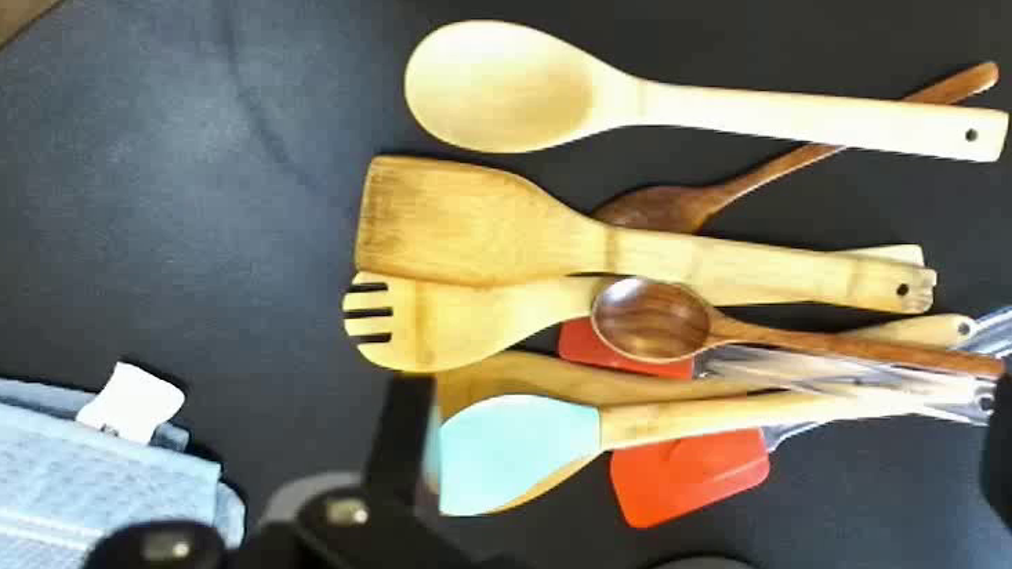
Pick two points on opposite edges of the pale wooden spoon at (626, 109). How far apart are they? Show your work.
Actual size ≈ 25.0 cm
Edges: (404, 72), (888, 153)
Size in pixels = √((888 - 404)² + (153 - 72)²) = 491 px
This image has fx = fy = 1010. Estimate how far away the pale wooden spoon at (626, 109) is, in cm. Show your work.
Distance from the camera = focal length · actual size / size in pixels = 1010 · 25.0 / 491 = 51.4 cm
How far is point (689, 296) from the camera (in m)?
0.51
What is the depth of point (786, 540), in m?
0.57
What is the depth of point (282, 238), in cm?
49.2
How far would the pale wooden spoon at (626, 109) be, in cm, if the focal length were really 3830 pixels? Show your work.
Distance from the camera = focal length · actual size / size in pixels = 3830 · 25.0 / 491 = 195.0 cm
